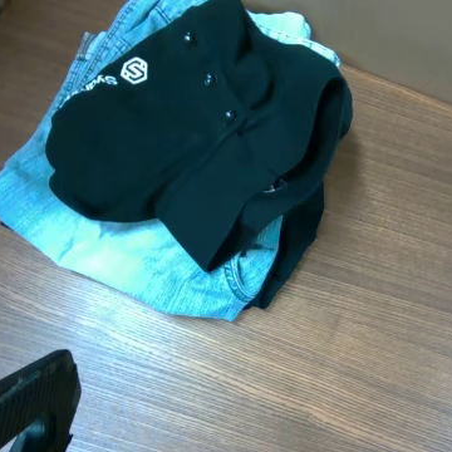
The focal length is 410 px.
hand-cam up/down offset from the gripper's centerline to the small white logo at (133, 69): up: 3.9 centimetres
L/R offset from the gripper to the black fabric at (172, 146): left: 8.7 centimetres
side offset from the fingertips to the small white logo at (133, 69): left: 12.6 centimetres
